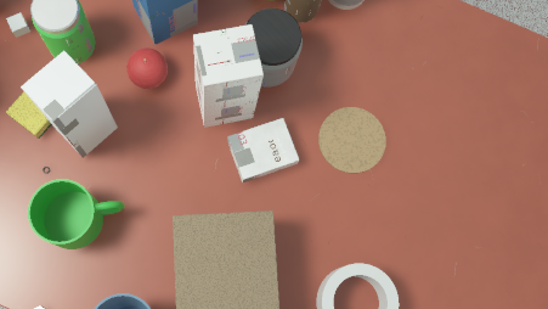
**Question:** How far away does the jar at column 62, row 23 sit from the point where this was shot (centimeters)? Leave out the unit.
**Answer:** 92.1

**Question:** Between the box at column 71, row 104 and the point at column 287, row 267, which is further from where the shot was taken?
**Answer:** point at column 287, row 267

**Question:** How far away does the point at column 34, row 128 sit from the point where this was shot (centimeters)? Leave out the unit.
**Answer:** 99.1

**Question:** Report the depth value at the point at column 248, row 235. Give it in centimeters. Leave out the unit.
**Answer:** 92.1

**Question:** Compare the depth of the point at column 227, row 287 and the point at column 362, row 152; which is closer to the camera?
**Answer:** point at column 227, row 287

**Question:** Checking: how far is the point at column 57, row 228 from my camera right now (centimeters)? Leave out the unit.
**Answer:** 98.6

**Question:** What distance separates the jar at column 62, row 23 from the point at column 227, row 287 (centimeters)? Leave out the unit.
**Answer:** 41.4

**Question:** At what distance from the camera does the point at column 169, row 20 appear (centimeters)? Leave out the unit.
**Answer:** 100.6

